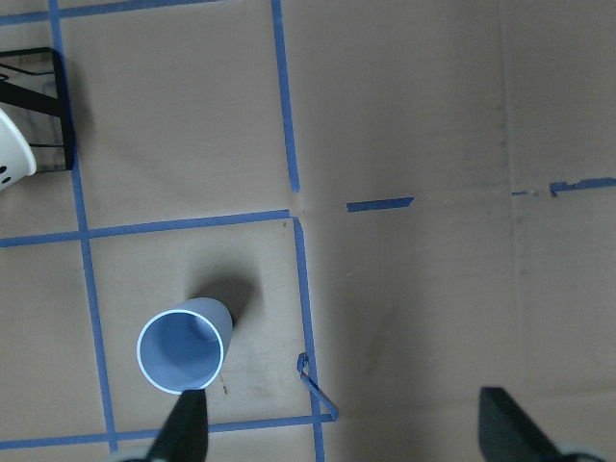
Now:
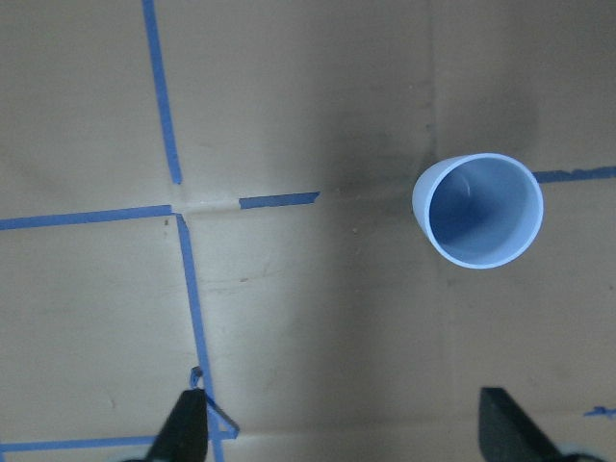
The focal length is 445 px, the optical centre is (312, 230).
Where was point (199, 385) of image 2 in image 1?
[305, 370]
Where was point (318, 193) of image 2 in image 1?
[412, 198]
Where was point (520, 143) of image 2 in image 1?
[575, 157]
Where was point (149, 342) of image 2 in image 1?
[263, 330]
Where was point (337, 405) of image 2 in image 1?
[427, 386]
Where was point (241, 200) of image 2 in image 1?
[348, 205]
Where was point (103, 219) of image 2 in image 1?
[231, 222]
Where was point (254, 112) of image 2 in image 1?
[361, 133]
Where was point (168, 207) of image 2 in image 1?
[287, 211]
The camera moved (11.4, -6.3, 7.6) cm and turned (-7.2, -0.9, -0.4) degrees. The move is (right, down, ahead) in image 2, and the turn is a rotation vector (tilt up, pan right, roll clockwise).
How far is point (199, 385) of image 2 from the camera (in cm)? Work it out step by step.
Match in image 1: (305, 370)
Lens distortion: small
Corrected for the turn = (305, 370) rotated by (7.2, 0.9, 0.4) degrees = (311, 311)
Disparity in x = 311 − 199 = 112 px
Pixels from centre = 311 − 312 = -1 px
Depth = (focal length × move right − pixels from centre × move ahead) / disparity = (445 × 11.4 − (-1) × 7.6) / 112 = (5073 − (-7.6)) / 112 = 5080.6 / 112 = 45.4 cm
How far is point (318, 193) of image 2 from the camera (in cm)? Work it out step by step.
Match in image 1: (412, 198)
Lens distortion: small
Corrected for the turn = (412, 198) rotated by (7.2, 0.9, 0.4) degrees = (422, 141)
Disparity in x = 422 − 318 = 104 px
Pixels from centre = 422 − 312 = 110 px
Depth = (focal length × move right − pixels from centre × move ahead) / disparity = (445 × 11.4 − 110 × 7.6) / 104 = (5073 − 836) / 104 = 4237 / 104 = 40.7 cm
